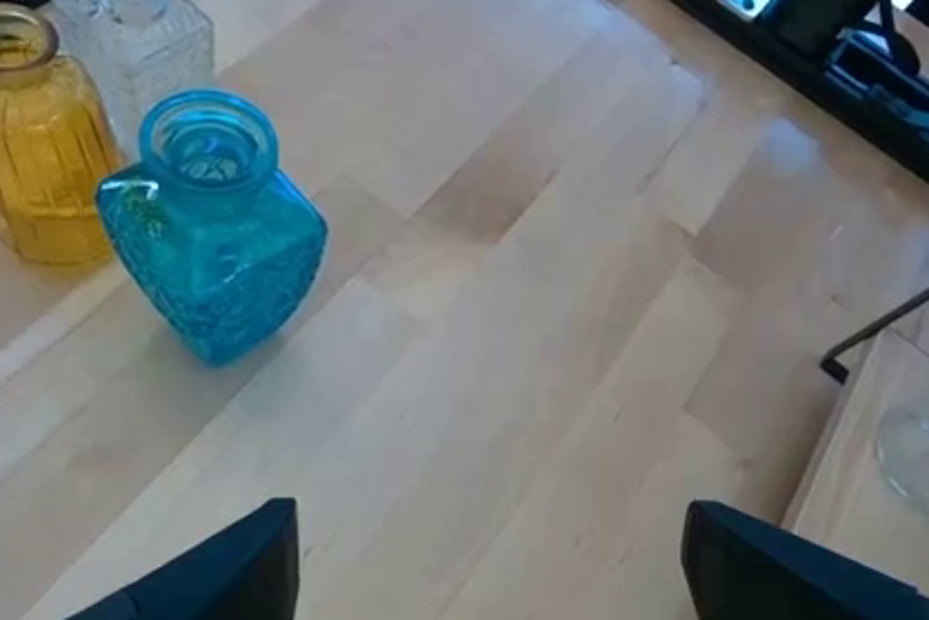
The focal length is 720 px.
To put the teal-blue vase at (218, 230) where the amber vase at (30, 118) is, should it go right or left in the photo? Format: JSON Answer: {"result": "left"}
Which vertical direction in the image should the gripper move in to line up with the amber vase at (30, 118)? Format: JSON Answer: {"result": "up"}
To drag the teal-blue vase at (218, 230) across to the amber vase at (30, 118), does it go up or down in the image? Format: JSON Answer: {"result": "up"}
